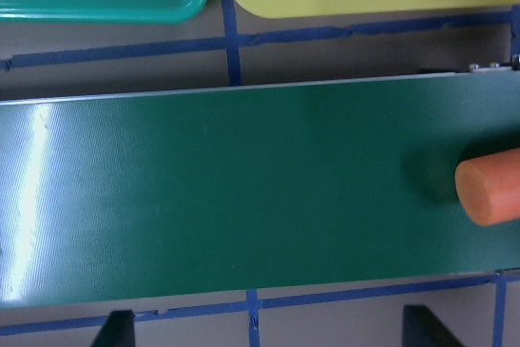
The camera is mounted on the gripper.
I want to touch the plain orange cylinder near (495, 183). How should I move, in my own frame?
156 mm to the right / 28 mm up / 127 mm forward
